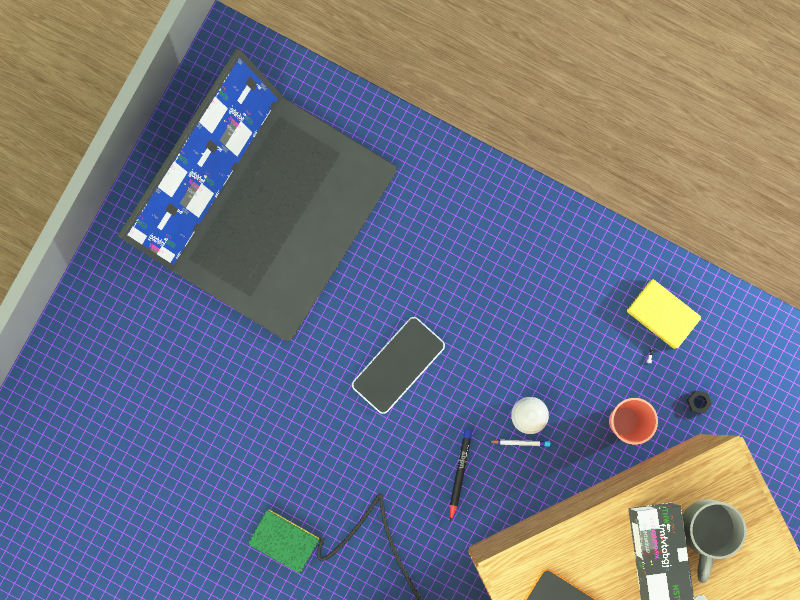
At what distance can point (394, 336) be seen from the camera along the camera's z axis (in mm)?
2532

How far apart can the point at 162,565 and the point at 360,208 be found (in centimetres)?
62.8

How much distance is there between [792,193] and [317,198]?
132.3cm

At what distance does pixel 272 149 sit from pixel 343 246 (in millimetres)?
188

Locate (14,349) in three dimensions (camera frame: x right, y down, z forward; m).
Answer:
(-0.587, 0.075, 2.495)

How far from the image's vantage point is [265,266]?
2.534 meters

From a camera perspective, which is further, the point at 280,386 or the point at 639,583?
the point at 280,386

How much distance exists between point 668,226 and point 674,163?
5.30 inches

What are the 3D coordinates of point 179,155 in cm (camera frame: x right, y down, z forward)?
(-31.9, -20.9, 237.0)

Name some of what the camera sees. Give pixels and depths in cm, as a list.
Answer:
- pencil (521, 442): 252.1 cm
- cup (634, 421): 252.7 cm

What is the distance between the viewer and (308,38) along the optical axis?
3.478 meters

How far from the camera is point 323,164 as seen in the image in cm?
254.6

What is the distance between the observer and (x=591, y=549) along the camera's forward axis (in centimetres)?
222.3

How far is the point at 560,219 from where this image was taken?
255.4cm

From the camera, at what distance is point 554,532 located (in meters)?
2.225

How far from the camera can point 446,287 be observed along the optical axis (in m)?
2.545

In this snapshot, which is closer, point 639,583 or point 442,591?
point 639,583

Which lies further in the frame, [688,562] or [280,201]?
[280,201]
